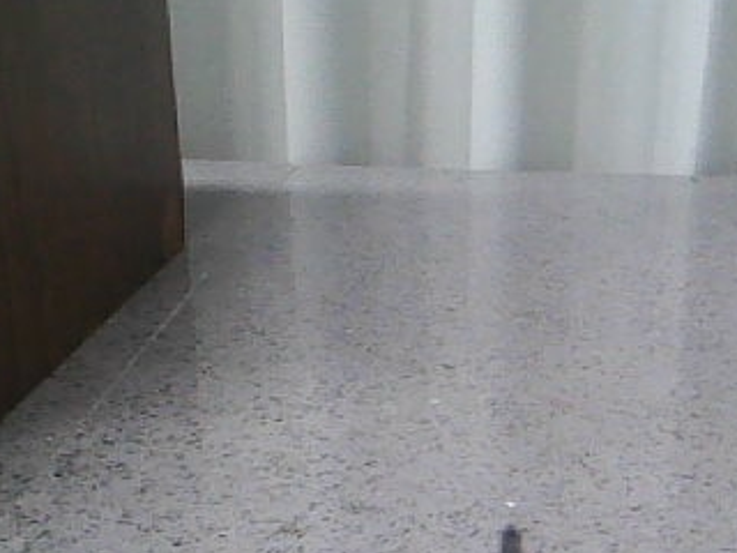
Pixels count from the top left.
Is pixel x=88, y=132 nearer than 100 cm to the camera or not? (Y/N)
Y
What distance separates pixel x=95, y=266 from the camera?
Roughly 0.479 m
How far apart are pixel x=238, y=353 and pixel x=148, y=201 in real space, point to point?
Roughly 0.115 m
